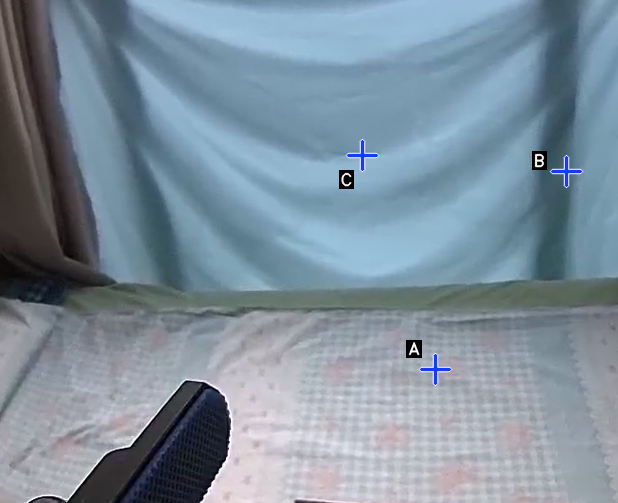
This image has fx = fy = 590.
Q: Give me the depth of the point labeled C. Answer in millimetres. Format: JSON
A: {"value_mm": 1184}
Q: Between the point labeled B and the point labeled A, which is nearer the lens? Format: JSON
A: {"value": "point labeled A"}
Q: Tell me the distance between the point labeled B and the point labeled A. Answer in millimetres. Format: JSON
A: {"value_mm": 536}
